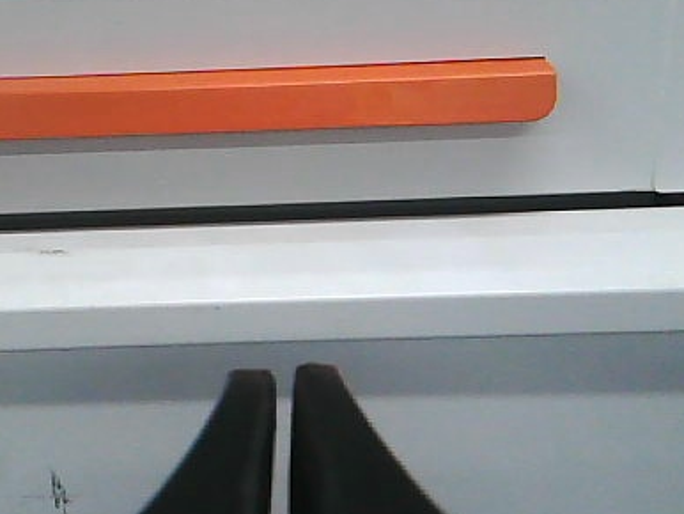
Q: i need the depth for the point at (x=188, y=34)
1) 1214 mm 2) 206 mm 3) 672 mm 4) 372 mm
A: 4
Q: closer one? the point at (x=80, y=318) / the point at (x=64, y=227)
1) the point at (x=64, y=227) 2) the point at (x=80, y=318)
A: 2
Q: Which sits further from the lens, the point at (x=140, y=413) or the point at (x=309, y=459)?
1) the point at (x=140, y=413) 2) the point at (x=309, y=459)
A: 1
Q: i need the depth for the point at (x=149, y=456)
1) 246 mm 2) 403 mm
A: 2
